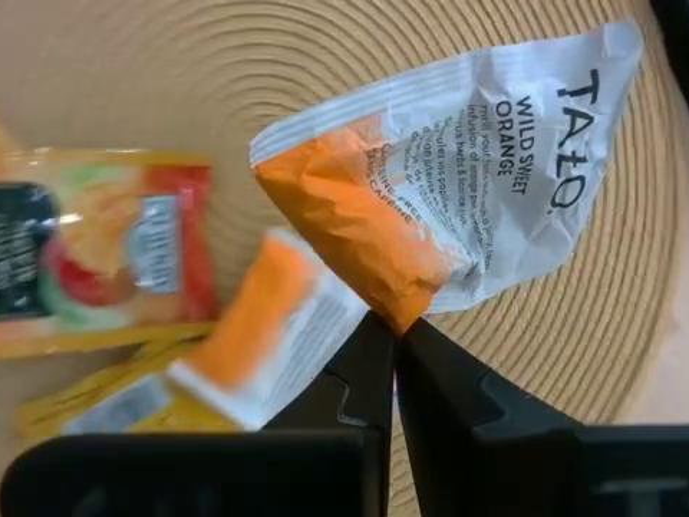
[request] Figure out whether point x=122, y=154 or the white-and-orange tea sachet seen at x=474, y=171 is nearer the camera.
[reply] That's the white-and-orange tea sachet seen at x=474, y=171.
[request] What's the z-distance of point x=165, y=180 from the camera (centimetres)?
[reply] 16.1 centimetres from the camera.
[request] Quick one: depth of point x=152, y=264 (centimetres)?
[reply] Its depth is about 16.0 centimetres.
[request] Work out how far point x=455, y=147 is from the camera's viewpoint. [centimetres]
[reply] It's roughly 9.0 centimetres from the lens.
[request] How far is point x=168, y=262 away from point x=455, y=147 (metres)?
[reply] Close to 0.111 metres.
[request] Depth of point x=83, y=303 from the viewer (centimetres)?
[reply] Its depth is about 15.4 centimetres.
